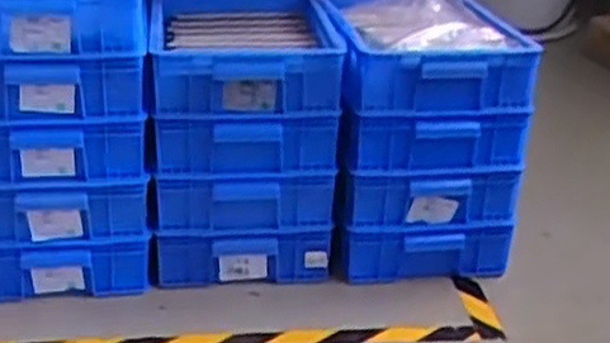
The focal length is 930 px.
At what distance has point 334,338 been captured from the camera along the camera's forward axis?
56.20 inches

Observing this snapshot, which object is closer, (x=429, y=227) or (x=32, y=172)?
(x=32, y=172)

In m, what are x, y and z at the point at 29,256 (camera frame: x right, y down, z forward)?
(-0.423, 0.131, 1.432)

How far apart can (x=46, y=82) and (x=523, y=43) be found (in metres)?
0.750

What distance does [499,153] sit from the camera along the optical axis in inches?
59.92

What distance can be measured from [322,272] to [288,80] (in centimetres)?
34.0

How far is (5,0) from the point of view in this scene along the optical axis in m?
1.248

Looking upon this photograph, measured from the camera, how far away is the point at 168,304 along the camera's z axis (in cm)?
147.6

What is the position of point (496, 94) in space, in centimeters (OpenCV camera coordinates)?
(30.5, -12.3, 148.4)

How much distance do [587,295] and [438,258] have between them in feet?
0.806

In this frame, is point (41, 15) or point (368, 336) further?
point (368, 336)

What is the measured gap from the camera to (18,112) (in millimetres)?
1309

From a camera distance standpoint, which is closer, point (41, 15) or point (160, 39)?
point (41, 15)

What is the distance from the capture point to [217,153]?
1.460 metres

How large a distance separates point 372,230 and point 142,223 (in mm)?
372

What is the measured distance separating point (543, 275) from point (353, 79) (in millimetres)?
449

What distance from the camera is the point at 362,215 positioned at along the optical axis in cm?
152.0

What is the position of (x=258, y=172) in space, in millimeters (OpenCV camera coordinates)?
(-75, 2, 1481)

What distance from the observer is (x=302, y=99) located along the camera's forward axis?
57.00 inches

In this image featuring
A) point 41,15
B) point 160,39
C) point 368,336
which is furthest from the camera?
point 160,39

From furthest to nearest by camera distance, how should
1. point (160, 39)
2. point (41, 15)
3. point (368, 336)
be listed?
point (160, 39) → point (368, 336) → point (41, 15)

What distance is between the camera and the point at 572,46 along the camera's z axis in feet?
9.242

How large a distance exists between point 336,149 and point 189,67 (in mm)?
266
